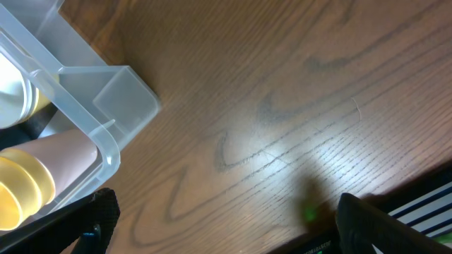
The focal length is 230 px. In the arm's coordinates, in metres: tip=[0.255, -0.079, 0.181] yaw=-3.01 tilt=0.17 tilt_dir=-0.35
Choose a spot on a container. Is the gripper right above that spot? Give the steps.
Container: at (101, 94)
Going straight down, the gripper lands at: (248, 100)
Error right in the image: about -0.193 m
Error up in the image: about 0.000 m
Image right, in the arm's axes = (cos(yaw), sin(yaw)) = (cos(-3.01), sin(-3.01)) = (-0.991, -0.131)
Image up, in the arm's axes = (-sin(yaw), cos(yaw)) = (0.131, -0.991)
Move = error right * image right + error up * image up = -0.193 * (-0.991, -0.131) + 0.000 * (0.131, -0.991) = (0.191, 0.025) m
Goal = tip + move = (0.255, -0.079) + (0.191, 0.025) = (0.446, -0.054) m
Distance to move = sqrt(0.191^2 + 0.025^2) = 0.193 m
Lined up (within 0.02 m)? 0.193 >= 0.02, so no
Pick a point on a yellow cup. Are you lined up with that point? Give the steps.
Yellow cup: at (27, 184)
Going straight down, the gripper lands at: (248, 100)
Error right in the image: about -0.198 m
Error up in the image: about -0.060 m
Image right, in the arm's axes = (cos(yaw), sin(yaw)) = (cos(-3.01), sin(-3.01)) = (-0.991, -0.131)
Image up, in the arm's axes = (-sin(yaw), cos(yaw)) = (0.131, -0.991)
Move = error right * image right + error up * image up = -0.198 * (-0.991, -0.131) + (-0.060) * (0.131, -0.991) = (0.188, 0.085) m
Goal = tip + move = (0.255, -0.079) + (0.188, 0.085) = (0.443, 0.006) m
Distance to move = sqrt(0.188^2 + 0.085^2) = 0.206 m
Lined up (within 0.02 m)? 0.206 >= 0.02, so no
